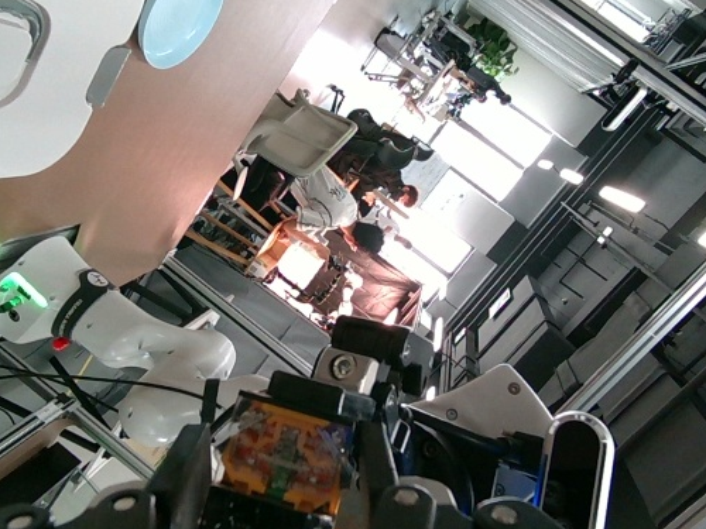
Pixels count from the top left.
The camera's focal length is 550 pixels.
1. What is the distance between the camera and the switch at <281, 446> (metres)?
Estimated at 0.162 m.
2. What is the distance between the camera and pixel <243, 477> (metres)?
I'd estimate 0.149 m.
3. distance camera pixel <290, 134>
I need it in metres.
The depth is 2.095 m.
